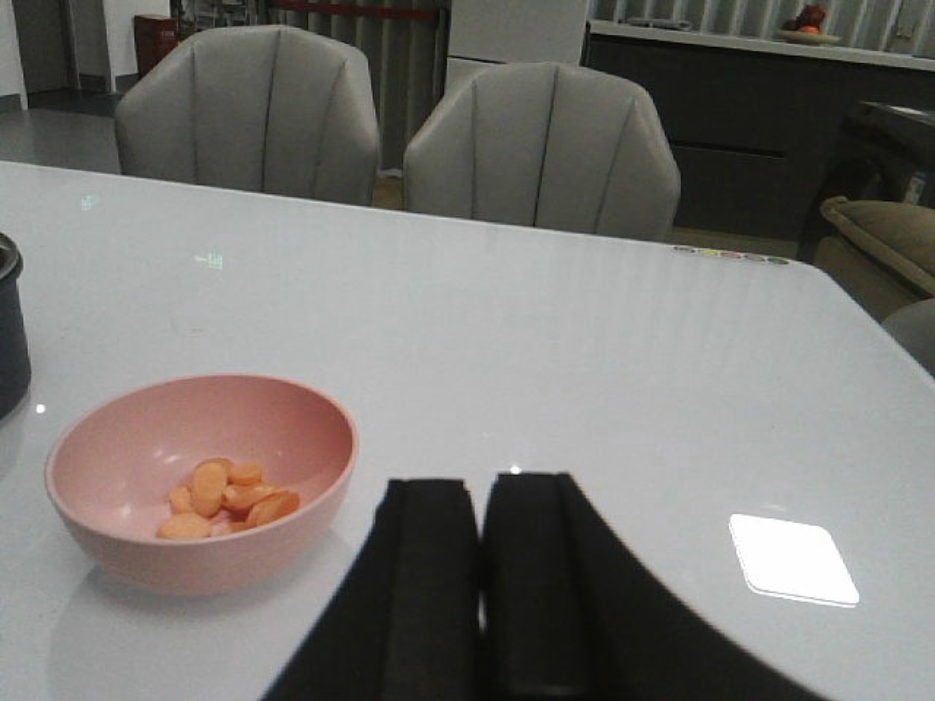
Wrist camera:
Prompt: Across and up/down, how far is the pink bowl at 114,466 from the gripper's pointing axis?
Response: Go 17.2 cm to the left and 11.1 cm down.

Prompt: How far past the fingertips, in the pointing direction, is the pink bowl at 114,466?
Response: 20.5 cm from the fingertips.

